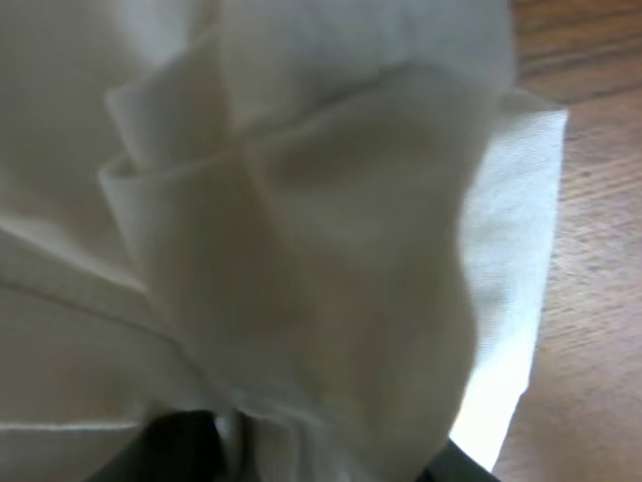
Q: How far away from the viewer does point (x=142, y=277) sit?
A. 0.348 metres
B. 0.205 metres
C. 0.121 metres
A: C.
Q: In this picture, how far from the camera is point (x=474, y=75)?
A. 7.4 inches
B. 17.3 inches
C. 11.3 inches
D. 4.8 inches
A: D.
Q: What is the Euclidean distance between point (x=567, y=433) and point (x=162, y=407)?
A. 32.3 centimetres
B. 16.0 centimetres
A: B.
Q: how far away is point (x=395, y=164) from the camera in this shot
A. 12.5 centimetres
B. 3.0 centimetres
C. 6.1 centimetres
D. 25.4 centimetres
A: A.
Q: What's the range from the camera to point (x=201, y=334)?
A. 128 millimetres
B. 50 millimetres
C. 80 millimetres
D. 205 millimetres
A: A.
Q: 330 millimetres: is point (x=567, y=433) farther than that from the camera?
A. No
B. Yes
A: A.
